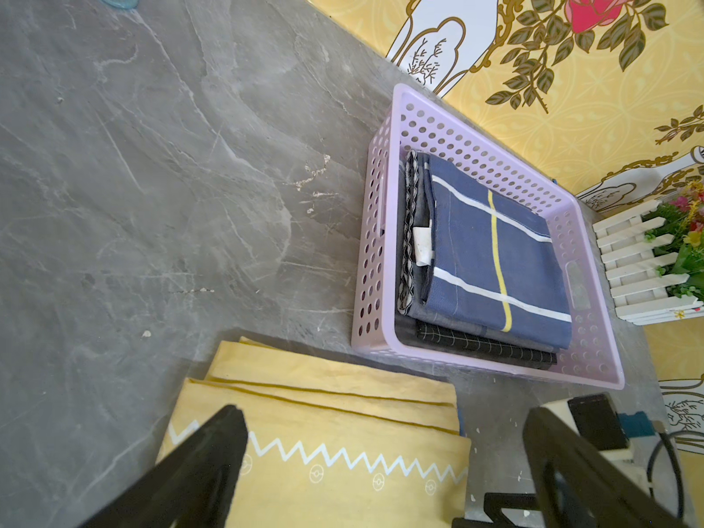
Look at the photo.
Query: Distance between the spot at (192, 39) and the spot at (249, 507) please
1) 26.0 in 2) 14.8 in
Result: 2
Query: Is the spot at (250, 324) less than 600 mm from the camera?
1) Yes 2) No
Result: 1
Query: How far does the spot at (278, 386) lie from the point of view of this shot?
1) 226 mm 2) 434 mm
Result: 1
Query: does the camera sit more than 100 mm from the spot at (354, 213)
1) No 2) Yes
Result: 2
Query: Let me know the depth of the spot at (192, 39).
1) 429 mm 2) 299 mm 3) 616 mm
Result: 2
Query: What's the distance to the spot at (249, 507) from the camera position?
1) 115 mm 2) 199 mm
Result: 2
